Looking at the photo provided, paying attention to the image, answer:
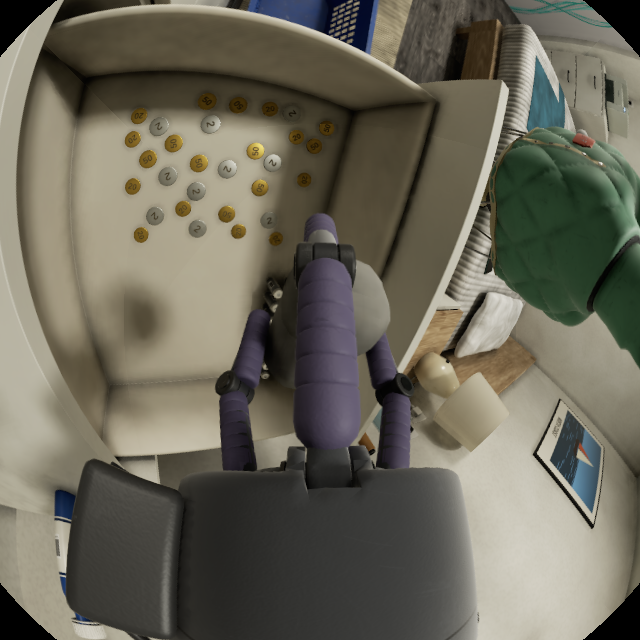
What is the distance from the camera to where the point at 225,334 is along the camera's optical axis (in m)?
0.409

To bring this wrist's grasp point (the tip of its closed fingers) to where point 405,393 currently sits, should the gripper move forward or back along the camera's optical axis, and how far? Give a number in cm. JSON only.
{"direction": "back", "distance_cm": 2.1}

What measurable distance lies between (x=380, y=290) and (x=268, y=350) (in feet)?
0.220

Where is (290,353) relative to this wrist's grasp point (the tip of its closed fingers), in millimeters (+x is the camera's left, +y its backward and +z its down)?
(12, 13, 25)

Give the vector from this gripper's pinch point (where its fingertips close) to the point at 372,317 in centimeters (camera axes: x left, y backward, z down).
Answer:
(-2.4, 2.6, 0.8)

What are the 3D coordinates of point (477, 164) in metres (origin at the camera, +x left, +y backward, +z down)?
(-0.138, -0.158, -0.136)

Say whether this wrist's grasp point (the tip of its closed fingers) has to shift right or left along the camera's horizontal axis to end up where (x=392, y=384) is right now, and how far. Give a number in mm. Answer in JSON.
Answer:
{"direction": "right", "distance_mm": 37}

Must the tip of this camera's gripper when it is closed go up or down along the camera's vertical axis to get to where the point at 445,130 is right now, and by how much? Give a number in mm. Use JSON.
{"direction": "up", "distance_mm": 180}

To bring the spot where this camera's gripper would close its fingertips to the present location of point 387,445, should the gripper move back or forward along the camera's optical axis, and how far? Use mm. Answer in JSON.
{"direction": "back", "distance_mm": 41}

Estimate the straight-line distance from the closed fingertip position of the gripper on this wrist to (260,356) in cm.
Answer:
4.0

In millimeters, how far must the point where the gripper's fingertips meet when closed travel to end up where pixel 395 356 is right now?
171

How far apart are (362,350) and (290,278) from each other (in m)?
0.047

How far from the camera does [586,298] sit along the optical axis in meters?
0.221

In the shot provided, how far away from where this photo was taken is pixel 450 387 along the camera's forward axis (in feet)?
2.748

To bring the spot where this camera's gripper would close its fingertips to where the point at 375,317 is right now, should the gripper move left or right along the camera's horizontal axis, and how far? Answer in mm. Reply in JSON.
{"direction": "right", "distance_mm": 26}

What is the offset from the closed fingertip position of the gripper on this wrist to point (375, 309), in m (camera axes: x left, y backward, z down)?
(-0.026, 0.025, 0.004)

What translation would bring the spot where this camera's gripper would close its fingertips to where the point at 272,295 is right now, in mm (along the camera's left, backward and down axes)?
(72, -254, -29)

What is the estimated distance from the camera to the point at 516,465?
72.8 cm

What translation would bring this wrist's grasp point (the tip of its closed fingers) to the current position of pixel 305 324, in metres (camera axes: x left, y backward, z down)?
(0.001, 0.077, 0.010)
